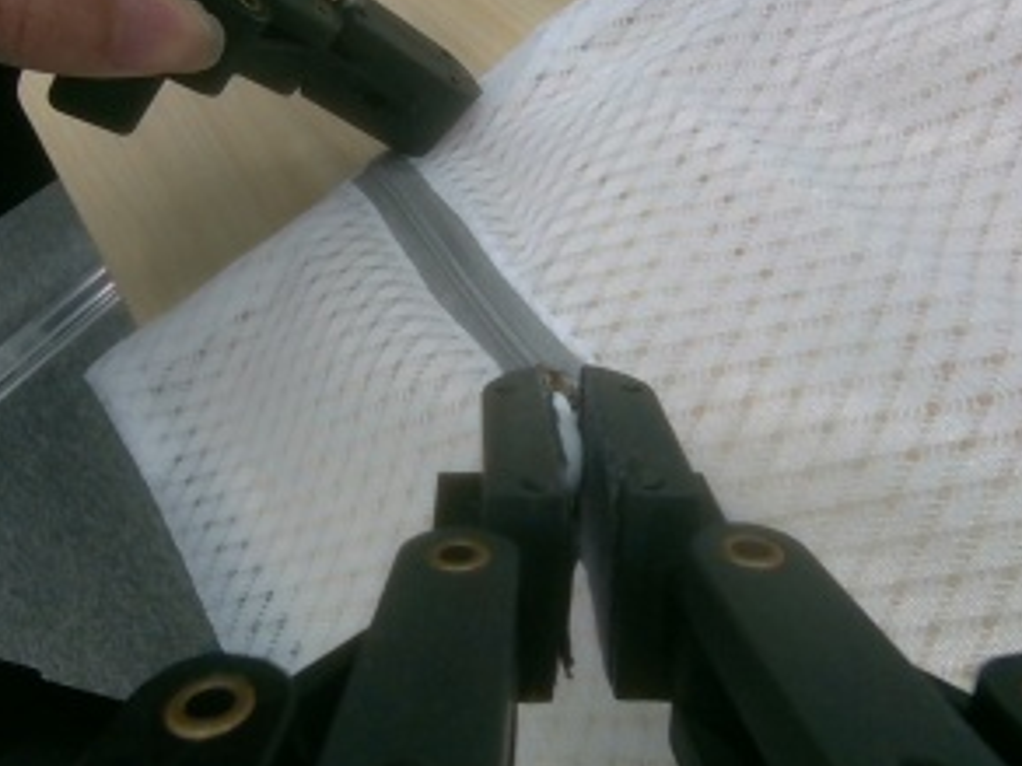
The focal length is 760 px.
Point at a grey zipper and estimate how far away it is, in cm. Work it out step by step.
Pixel: (460, 274)
Opposite edges: (438, 302), (488, 258)
Size in pixels = √((488 − 438)² + (302 − 258)²) = 67 px
Physical size ≈ 1.6 cm
Distance from the camera = focal length × physical size ÷ size in pixels = 760 × 1.6 ÷ 67 = 18.1 cm
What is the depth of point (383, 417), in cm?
16.9
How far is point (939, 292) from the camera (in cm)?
14.5
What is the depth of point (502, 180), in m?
0.19
